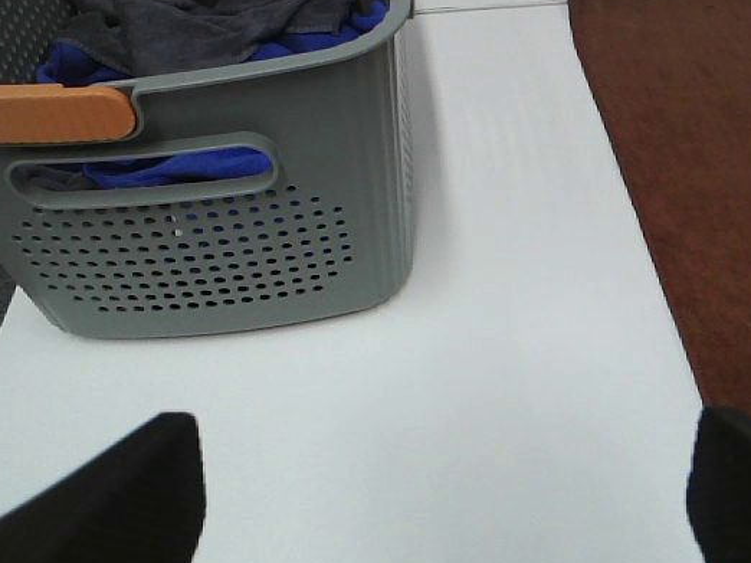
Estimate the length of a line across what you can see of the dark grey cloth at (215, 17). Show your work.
Actual size: about 20.8 cm
Edges: (74, 17), (346, 17)
Size in the image = 346 - 74 = 272 px
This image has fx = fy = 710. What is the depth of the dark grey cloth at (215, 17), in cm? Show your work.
Distance from the camera = focal length * actual size / size in the image = 710 * 20.8 / 272 = 54.3 cm
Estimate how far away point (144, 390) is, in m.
0.423
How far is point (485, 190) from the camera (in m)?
0.524
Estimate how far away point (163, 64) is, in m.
0.534
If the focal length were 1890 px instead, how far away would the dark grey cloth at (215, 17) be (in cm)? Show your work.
Distance from the camera = focal length * actual size / size in the image = 1890 * 20.8 / 272 = 144.5 cm
